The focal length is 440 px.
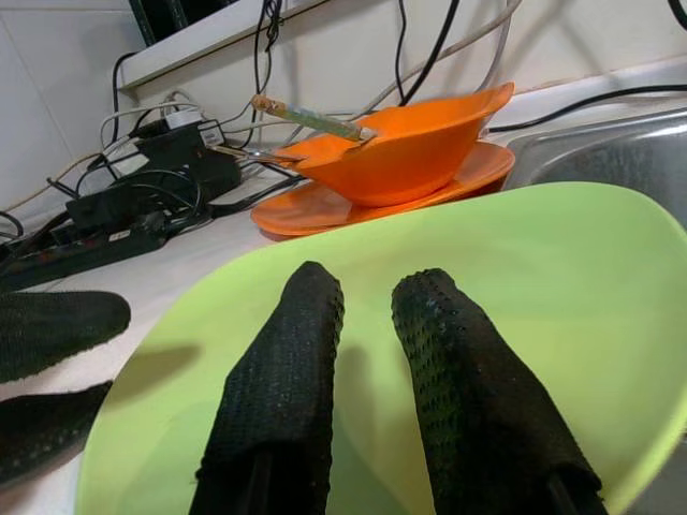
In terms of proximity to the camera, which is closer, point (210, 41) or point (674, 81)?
point (674, 81)

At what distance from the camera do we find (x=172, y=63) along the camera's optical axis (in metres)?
0.687

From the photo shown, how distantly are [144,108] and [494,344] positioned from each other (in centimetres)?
75.3

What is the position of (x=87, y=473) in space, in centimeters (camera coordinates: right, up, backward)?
(-7.9, -6.8, -13.3)

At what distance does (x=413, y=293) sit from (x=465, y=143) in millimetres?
242

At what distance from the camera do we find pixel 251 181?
672 mm

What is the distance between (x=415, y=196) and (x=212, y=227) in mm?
255

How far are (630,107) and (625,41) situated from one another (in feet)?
0.226

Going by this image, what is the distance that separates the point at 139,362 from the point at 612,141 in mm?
390

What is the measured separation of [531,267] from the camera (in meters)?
0.163

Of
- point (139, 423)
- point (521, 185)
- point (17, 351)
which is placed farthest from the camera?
point (521, 185)

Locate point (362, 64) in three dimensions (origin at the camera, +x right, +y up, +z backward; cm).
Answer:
(2.5, 23.9, -54.4)

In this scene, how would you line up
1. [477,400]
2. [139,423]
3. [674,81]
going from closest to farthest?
[477,400] < [139,423] < [674,81]

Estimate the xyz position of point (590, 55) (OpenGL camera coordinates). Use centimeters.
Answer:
(25.6, 20.4, -44.0)

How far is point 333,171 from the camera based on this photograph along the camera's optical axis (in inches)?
11.98

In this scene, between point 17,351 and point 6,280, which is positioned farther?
point 6,280

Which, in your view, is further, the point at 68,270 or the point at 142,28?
the point at 142,28

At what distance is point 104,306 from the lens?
0.479 feet

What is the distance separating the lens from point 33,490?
16.2cm

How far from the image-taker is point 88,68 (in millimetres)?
725

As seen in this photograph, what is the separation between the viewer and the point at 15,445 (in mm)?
175

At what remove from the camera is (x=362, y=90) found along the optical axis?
554mm

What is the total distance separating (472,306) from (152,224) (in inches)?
18.12
